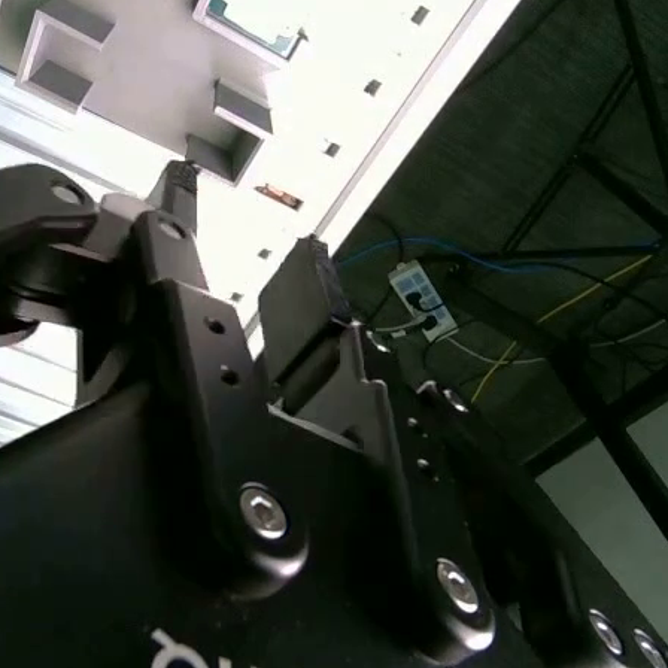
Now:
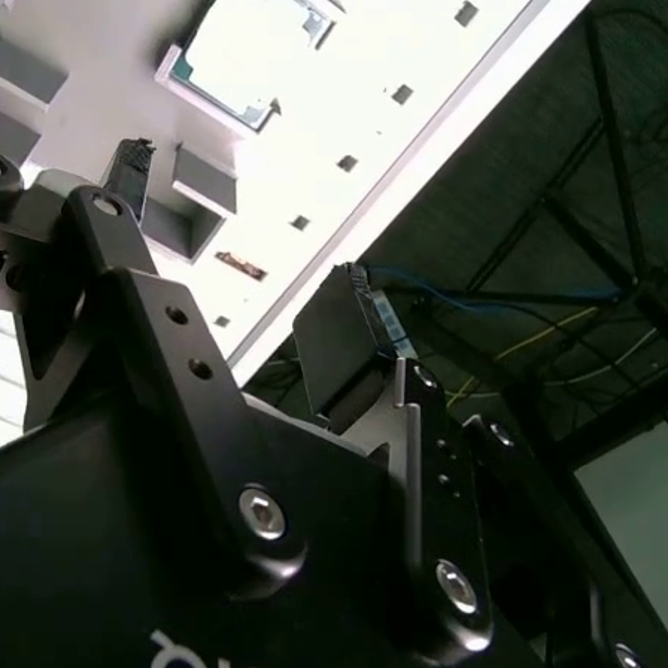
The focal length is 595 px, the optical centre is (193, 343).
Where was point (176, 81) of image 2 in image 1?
[212, 17]
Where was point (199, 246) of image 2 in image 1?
[240, 170]
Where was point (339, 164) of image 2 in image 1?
[365, 89]
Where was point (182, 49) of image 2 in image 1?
out of view
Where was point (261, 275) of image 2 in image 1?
[298, 204]
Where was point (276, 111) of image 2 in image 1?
[303, 38]
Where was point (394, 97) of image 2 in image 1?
[412, 19]
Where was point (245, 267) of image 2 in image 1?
[282, 198]
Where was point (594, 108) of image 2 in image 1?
[623, 56]
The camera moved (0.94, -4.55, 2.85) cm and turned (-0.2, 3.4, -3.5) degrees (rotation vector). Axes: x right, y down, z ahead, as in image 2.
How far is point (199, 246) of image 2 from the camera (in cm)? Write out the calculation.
In image 1: (240, 170)
Lens distortion: small
Without the rotation = (240, 170) rotated by (0.2, -3.4, 3.5) degrees = (215, 170)
Parallax in y = 170 - 246 = -76 px
Pixels from centre = 170 - 343 = -173 px
Depth = (focal length * move down - pixels from centre * move ahead) / parallax = (595 * (-4.55) - (-173) * 2.85) / (-76) = (-2707.25 - (-493.05)) / (-76) = -2214.2 / (-76) = 29.1 cm
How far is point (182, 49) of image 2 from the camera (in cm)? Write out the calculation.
In image 1: out of view, so can't triangulate
Depth: about 25.2 cm
